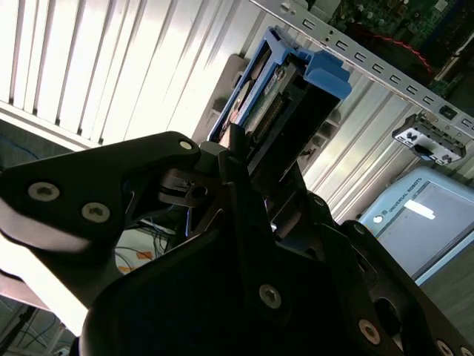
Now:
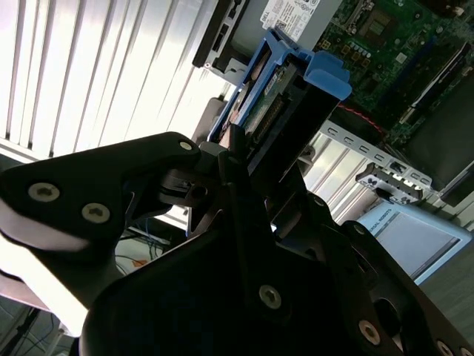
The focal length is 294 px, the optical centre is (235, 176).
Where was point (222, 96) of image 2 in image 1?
[242, 54]
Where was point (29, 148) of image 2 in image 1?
[34, 114]
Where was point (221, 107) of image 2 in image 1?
[242, 64]
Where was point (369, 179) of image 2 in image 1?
[409, 134]
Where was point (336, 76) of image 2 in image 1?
on the gripper
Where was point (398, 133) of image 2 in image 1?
hidden
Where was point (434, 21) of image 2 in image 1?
out of view
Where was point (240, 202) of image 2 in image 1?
on the gripper
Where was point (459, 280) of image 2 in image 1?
[468, 273]
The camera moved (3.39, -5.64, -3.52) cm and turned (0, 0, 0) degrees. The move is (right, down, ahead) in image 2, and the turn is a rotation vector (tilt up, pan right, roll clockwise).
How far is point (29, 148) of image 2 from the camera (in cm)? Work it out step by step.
Match in image 1: (34, 114)
Lens distortion: small
With the camera's turn undone = (34, 114) rotated by (0, 0, 0) degrees = (34, 114)
Parallax in y = 114 - 148 = -34 px
Pixels from centre = 114 - 176 = -62 px
Depth = (focal length × move down - pixels from centre × move ahead) / parallax = (294 × (-5.64) - (-62) × (-3.52)) / (-34) = (-1658.16 - 218.24) / (-34) = -1876.4 / (-34) = 55.2 cm
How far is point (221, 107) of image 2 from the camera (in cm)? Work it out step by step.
Match in image 1: (242, 64)
Lens distortion: small
With the camera's turn undone = (242, 64) rotated by (0, 0, 0) degrees = (242, 64)
Parallax in y = 64 - 107 = -43 px
Pixels from centre = 64 - 176 = -112 px
Depth = (focal length × move down - pixels from centre × move ahead) / parallax = (294 × (-5.64) - (-112) × (-3.52)) / (-43) = (-1658.16 - 394.24) / (-43) = -2052.4 / (-43) = 47.7 cm
